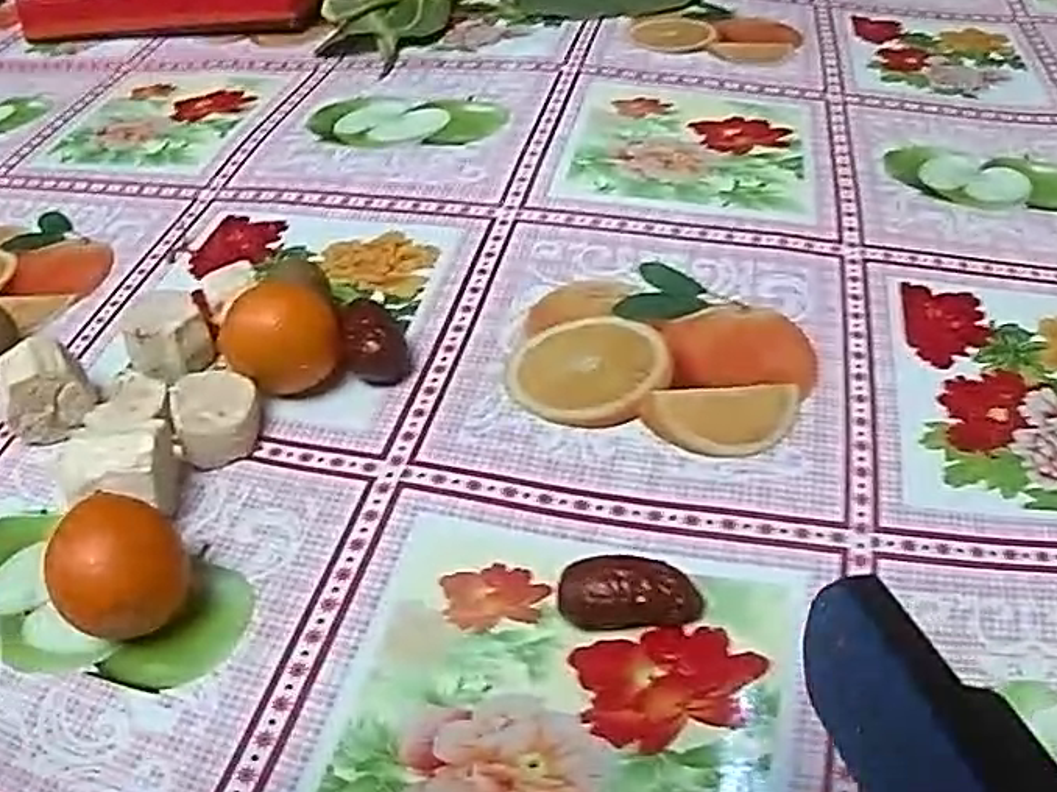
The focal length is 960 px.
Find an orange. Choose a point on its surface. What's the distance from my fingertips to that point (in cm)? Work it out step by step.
Where the fingertips would meet: pixel (404, 579), depth ≈ 12.9 cm
Orange: pixel (117, 569), depth ≈ 20.2 cm
Ahead = object depth − fingertip depth = 20.2 − 12.9 = 7.3 cm
Right of the fingertips ≈ -6.3 cm
Down from the fingertips ≈ 2.0 cm
Distance = √(ahead² + right² + down²) = √(7.3² + (-6.3)² + 2.0²) = 9.8 cm
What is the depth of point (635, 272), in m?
0.305
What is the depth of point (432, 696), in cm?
19.6
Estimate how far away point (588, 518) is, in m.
0.230
